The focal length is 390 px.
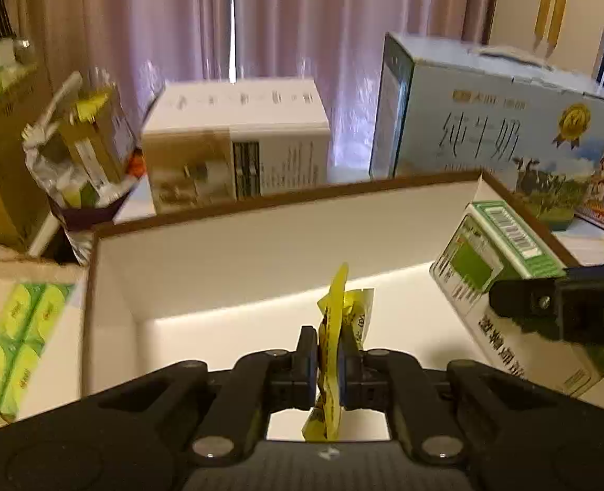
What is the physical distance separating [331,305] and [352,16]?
1209mm

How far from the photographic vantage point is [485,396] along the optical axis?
0.071 meters

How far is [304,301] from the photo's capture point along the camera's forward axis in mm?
353

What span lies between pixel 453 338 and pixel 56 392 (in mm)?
346

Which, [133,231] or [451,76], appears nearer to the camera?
[133,231]

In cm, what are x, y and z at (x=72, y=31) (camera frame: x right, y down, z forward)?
(-75.1, -67.3, 95.3)

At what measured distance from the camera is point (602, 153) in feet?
1.205

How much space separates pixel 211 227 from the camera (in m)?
0.282

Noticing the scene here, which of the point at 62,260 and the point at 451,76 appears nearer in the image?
the point at 451,76

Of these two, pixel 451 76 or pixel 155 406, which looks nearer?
pixel 155 406

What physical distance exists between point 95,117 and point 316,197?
2.085 ft

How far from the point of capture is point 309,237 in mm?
323

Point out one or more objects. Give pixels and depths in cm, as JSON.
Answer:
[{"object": "yellow sachet", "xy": [339, 311], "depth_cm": 12.5}]

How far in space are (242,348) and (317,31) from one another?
110.9 centimetres

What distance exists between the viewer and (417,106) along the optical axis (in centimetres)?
34.0

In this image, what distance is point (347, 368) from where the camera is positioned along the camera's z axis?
0.101 metres

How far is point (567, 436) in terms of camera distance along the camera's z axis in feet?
0.172

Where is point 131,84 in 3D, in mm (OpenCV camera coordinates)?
(-550, -507, 1088)
